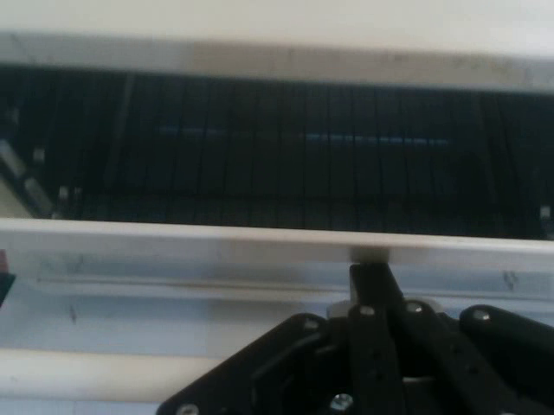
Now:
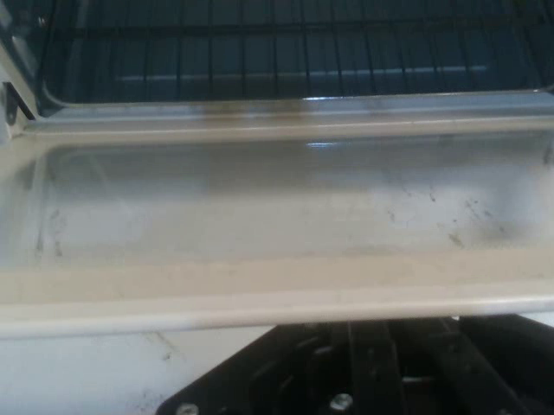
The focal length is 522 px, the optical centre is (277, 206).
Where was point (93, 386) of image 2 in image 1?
out of view
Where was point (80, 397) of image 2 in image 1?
out of view
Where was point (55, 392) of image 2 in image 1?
out of view
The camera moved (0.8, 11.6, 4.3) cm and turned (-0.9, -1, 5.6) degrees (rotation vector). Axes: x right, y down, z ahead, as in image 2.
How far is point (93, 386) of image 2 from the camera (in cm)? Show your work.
Match in image 1: out of view, so can't triangulate
Estimated depth ≈ 30.9 cm
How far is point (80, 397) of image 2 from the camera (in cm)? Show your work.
Match in image 1: out of view, so can't triangulate
Estimated depth ≈ 30.6 cm
